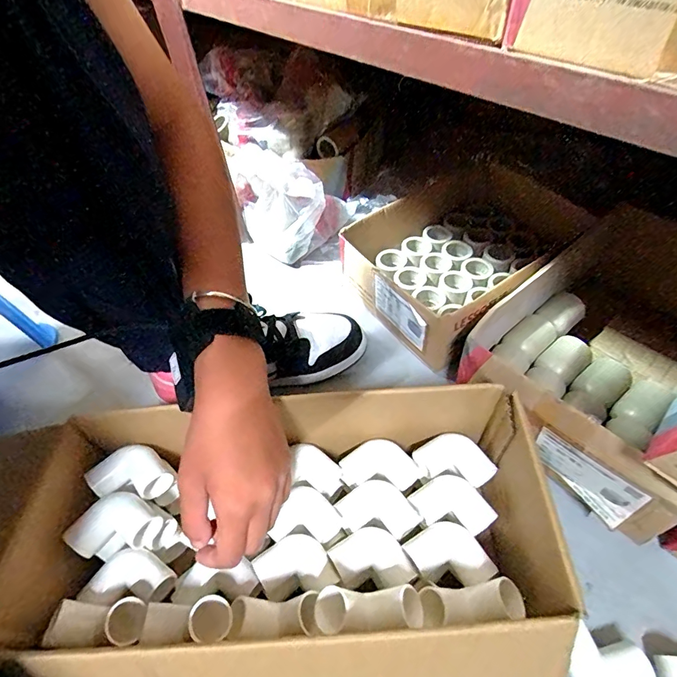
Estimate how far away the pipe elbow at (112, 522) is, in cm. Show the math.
Edge pixels: (82, 557), (141, 498)
True size ≈ 6.8 cm
Size in the image = √((141 − 82)² + (557 − 498)²) = 83 px
Focal length ≈ 420 px
Distance = focal length × true size / size in the image = 420 × 6.8 / 83 = 34.4 cm
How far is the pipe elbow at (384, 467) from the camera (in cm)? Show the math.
Edge pixels: (338, 464), (421, 471)
True size ≈ 7.9 cm
Size in the image = √((421 − 338)² + (471 − 464)²) = 83 px
Distance = focal length × true size / size in the image = 420 × 7.9 / 83 = 40.0 cm
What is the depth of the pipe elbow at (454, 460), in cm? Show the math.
Edge pixels: (411, 453), (497, 468)
True size ≈ 8.1 cm
Size in the image = √((497 − 411)² + (468 − 453)²) = 87 px
Distance = focal length × true size / size in the image = 420 × 8.1 / 87 = 39.1 cm
